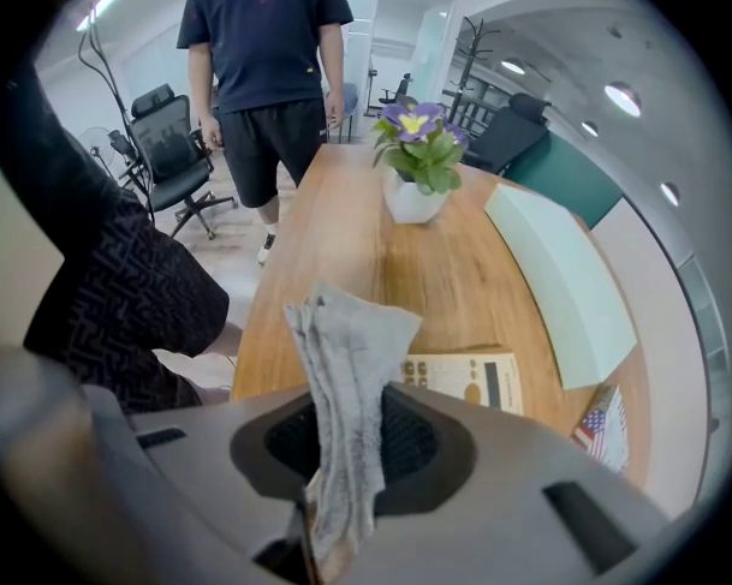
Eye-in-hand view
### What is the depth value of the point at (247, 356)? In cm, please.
14.9cm from the camera.

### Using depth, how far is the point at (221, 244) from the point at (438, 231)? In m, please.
Approximately 1.521m.

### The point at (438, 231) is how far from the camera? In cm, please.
Around 25.4cm.

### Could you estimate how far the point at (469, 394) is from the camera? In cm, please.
I'd estimate 14.6cm.

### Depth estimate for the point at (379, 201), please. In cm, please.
The point at (379, 201) sits about 27.4cm away.

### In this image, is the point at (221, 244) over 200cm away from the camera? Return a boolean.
False

